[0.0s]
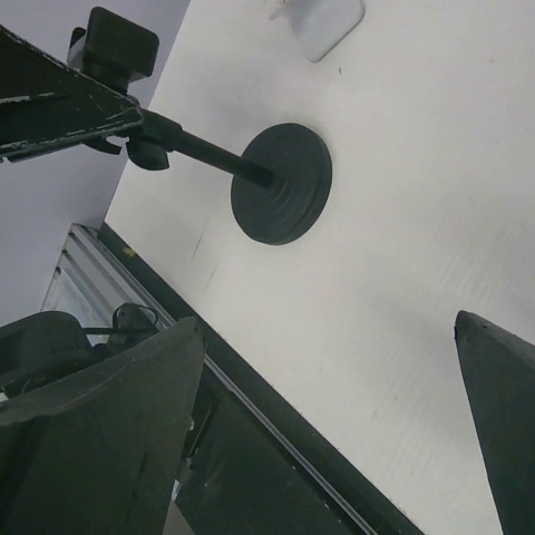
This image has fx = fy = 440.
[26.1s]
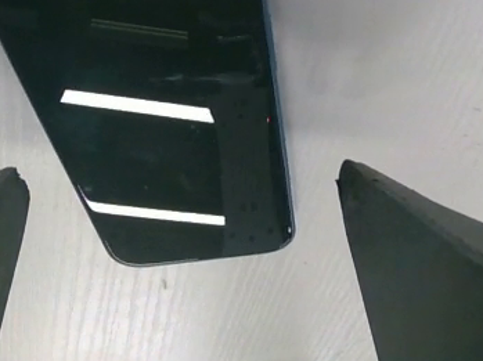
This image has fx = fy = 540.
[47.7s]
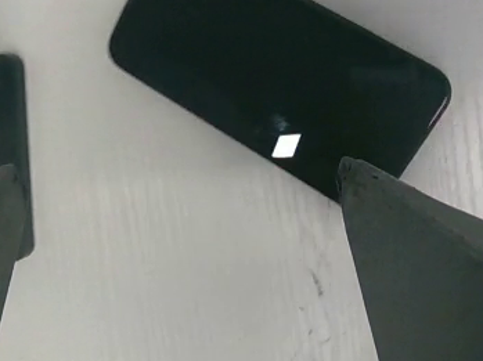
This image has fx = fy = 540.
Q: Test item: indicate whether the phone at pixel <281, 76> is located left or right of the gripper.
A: right
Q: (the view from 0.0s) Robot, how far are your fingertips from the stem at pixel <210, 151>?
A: 23.8 cm
